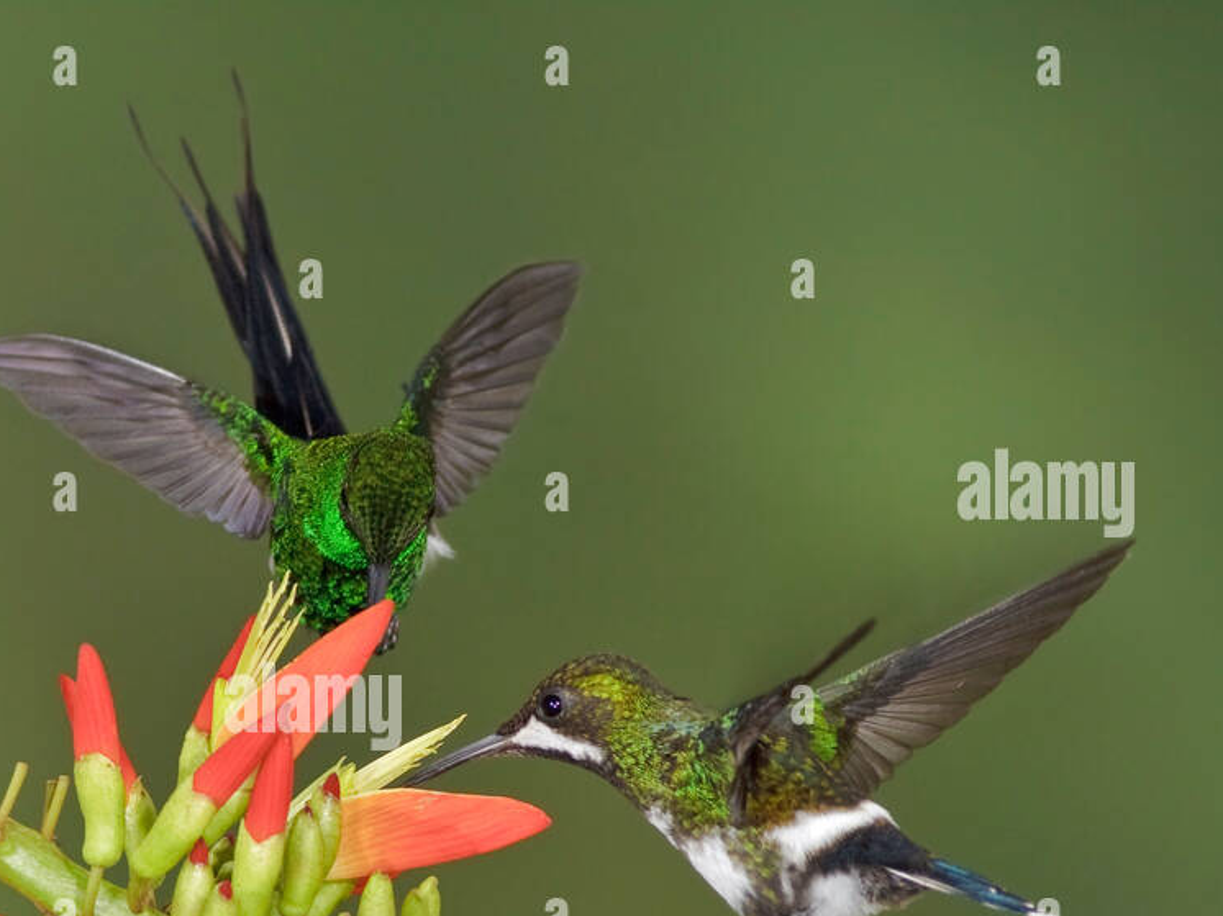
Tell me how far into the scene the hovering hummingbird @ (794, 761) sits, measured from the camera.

Approx. 34.8cm

